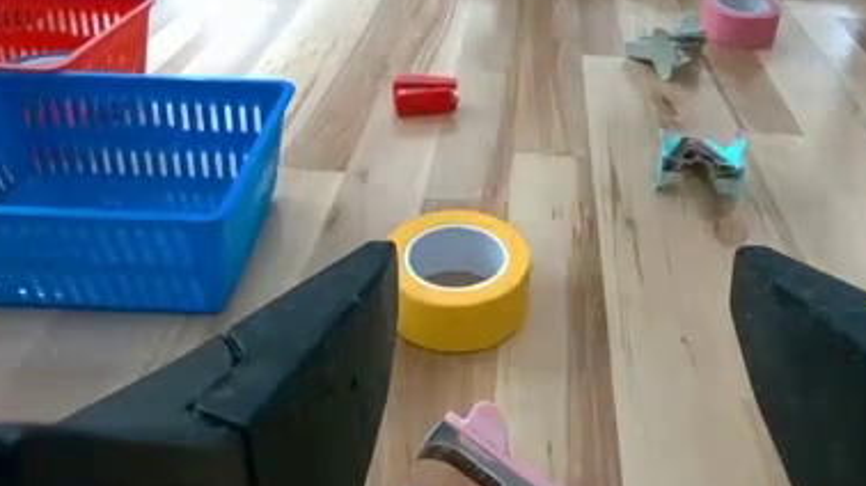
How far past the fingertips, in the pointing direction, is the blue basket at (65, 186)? Something like 0.249 metres.
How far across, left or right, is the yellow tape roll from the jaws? Just about 0.030 metres to the left.
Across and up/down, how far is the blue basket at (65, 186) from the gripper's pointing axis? Move the gripper 0.232 metres to the left and 0.083 metres down.
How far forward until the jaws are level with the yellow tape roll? 0.188 metres ahead.
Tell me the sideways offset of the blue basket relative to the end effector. For the blue basket: 0.232 metres to the left.
